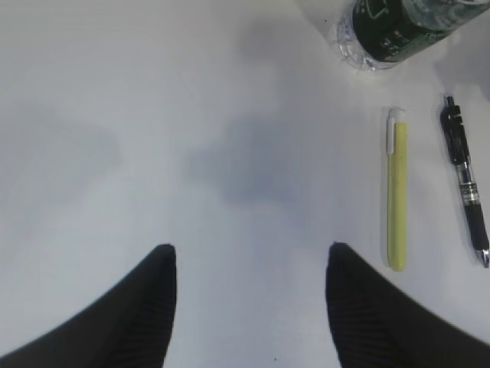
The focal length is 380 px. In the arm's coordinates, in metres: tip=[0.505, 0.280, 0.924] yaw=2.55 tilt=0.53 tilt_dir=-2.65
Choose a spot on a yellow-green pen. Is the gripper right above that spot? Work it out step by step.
Yellow-green pen: at (396, 134)
Going straight down, the gripper lands at: (192, 235)
Error right in the image ≈ 0.162 m
Error up in the image ≈ 0.080 m
Image right, in the arm's axes = (cos(yaw), sin(yaw)) = (cos(2.55), sin(2.55)) = (-0.830, 0.558)
Image up, in the arm's axes = (-sin(yaw), cos(yaw)) = (-0.558, -0.830)
Move = error right × image right + error up × image up = 0.162 × (-0.830, 0.558) + 0.080 × (-0.558, -0.830) = (-0.179, 0.024) m
New position = tip + move = (0.505, 0.280) + (-0.179, 0.024) = (0.326, 0.304) m
Distance to move = √((-0.179)² + 0.024²) = 0.181 m
Lined up (within 0.02 m)? 0.181 ≥ 0.02, so no
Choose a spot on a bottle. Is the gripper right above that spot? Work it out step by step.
Bottle: at (378, 34)
Going straight down, the gripper lands at: (192, 235)
Error right in the image ≈ 0.121 m
Error up in the image ≈ 0.141 m
Image right, in the arm's axes = (cos(yaw), sin(yaw)) = (cos(2.55), sin(2.55)) = (-0.830, 0.558)
Image up, in the arm's axes = (-sin(yaw), cos(yaw)) = (-0.558, -0.830)
Move = error right × image right + error up × image up = 0.121 × (-0.830, 0.558) + 0.141 × (-0.558, -0.830) = (-0.179, -0.050) m
New position = tip + move = (0.505, 0.280) + (-0.179, -0.050) = (0.326, 0.230) m
Distance to move = √((-0.179)² + (-0.050)²) = 0.186 m
Lined up (within 0.02 m)? 0.186 ≥ 0.02, so no
